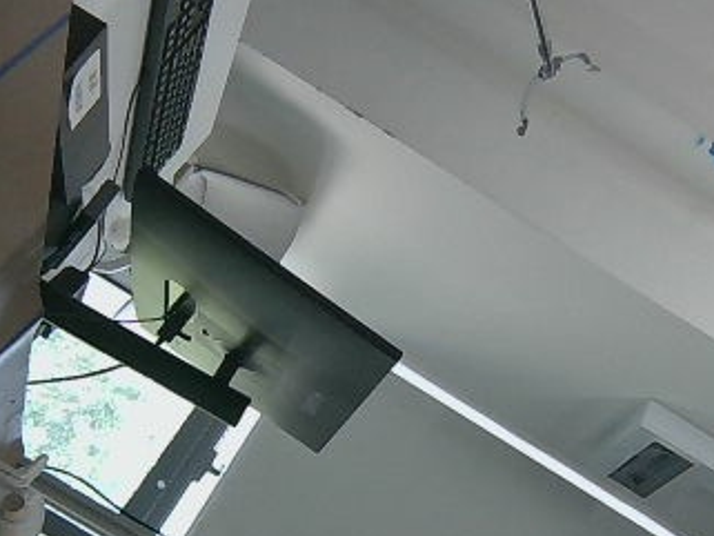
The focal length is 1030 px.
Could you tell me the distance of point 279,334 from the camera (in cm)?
112.9

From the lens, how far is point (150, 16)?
1.25m

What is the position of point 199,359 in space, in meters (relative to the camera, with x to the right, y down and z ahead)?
(-0.207, 0.120, 1.360)

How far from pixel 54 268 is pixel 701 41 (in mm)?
1970

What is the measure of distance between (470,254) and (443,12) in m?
0.58

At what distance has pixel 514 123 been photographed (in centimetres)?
251.4

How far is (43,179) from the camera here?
2.960 ft

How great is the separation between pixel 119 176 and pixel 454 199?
1.13 m

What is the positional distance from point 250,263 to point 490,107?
158.5 centimetres

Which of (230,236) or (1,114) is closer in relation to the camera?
(1,114)

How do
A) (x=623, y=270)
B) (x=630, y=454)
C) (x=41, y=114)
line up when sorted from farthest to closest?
1. (x=630, y=454)
2. (x=623, y=270)
3. (x=41, y=114)

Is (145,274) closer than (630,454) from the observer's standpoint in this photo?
Yes

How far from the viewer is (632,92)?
251.3cm

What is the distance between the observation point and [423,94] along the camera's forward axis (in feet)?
8.14

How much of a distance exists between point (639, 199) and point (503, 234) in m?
0.35

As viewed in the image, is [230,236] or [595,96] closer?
[230,236]

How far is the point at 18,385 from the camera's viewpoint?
1.18m

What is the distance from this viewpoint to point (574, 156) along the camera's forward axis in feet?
8.26

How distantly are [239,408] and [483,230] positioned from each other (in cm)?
135.2

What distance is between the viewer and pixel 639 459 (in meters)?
2.69

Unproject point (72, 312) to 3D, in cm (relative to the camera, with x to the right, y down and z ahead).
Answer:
(-33.3, 5.3, 122.3)

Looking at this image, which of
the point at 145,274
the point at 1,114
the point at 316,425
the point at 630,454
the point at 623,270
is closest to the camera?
the point at 1,114

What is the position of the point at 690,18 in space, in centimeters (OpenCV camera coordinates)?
(85.0, -63.1, 268.9)
